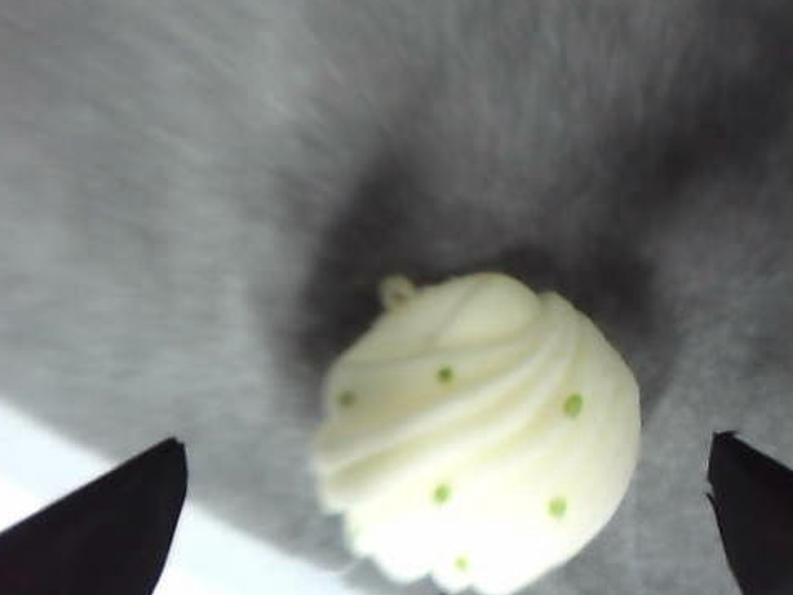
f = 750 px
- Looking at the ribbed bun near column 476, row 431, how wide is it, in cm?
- 5.6cm
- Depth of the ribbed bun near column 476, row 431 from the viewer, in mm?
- 120mm
